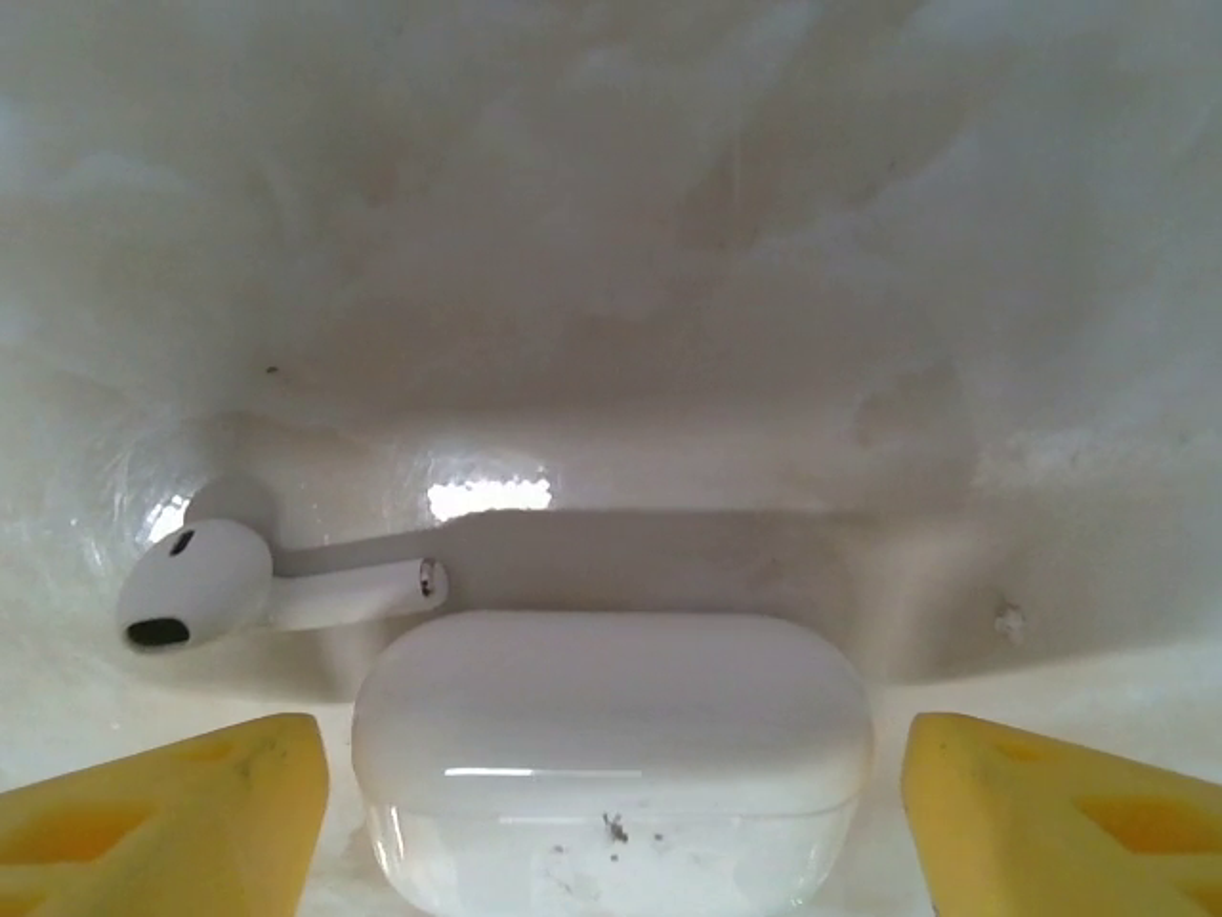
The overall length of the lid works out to 5.6 centimetres.
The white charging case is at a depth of 7.7 centimetres.
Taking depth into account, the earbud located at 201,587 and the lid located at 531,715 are 3.6 centimetres apart.
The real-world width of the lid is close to 2.1 centimetres.
